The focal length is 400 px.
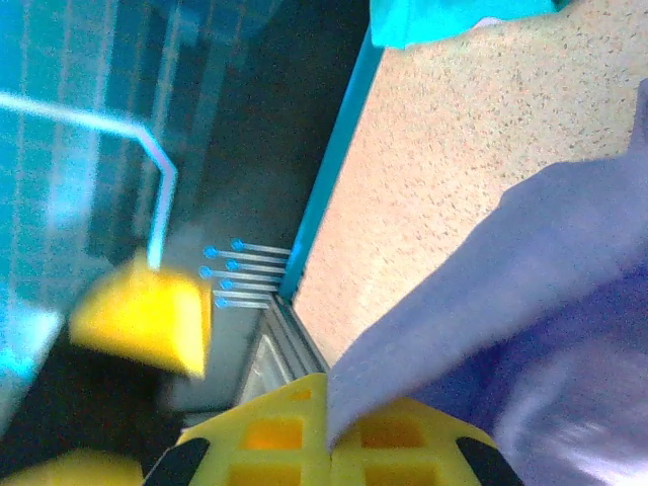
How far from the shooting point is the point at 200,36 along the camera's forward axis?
475 mm

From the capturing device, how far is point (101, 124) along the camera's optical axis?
0.475 meters

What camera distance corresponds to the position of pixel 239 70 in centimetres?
51.0

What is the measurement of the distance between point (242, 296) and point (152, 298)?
0.541 meters

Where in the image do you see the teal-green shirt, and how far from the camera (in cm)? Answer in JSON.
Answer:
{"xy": [456, 20], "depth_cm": 35.2}

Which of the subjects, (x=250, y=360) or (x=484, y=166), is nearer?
(x=484, y=166)

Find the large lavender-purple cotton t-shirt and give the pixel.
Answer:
(527, 294)

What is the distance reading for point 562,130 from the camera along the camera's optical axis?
0.289 metres

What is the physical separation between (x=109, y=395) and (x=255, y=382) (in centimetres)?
57.3

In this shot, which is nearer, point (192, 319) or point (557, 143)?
point (192, 319)

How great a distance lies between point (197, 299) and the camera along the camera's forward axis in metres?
0.141

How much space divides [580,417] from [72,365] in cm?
25.4

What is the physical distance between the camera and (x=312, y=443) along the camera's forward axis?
0.063 m

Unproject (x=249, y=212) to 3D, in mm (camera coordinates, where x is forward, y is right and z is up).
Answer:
(608, -116, 54)

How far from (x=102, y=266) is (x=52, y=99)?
8.79 inches

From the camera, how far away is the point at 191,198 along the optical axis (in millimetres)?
561

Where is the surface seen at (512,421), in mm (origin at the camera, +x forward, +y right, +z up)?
(217, 103, -96)

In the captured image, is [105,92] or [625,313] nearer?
[625,313]

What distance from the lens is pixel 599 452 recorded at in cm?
21.4
